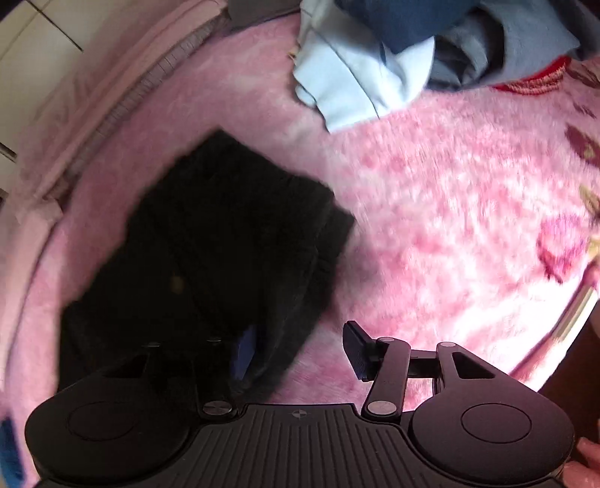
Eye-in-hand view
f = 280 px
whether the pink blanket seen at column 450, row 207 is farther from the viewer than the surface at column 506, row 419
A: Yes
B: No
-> A
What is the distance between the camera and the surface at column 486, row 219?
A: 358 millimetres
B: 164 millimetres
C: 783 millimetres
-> B
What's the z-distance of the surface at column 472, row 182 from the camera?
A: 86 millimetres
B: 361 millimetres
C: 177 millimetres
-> C
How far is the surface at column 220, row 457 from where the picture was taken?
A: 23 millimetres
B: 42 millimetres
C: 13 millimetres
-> B
